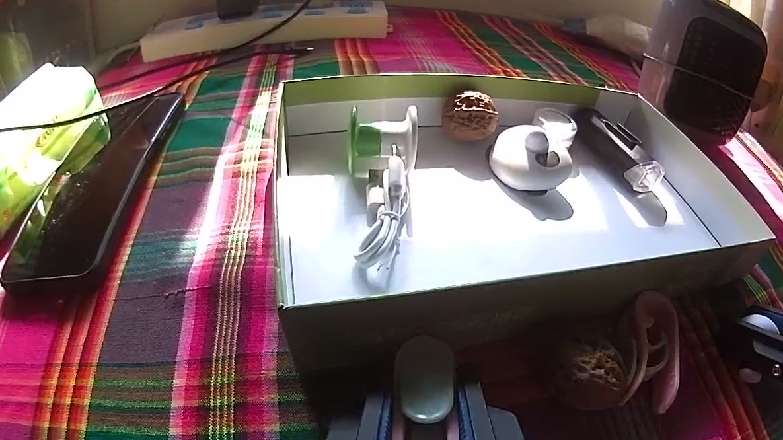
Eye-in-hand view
If the gripper were directly over the walnut but should be over the black phone, which way should it shift to correct the error, right or left? Answer: left
To approach the green-and-white reel from the side facing the white knob, do I come in from the left or right, in the camera view? Answer: right
Which half of the frame is the worse place to drop a tool that must not touch the white knob, left or right? Answer: right
In a horizontally flipped copy of this photo, is the black phone to the right or left of the green-and-white reel? Answer: right
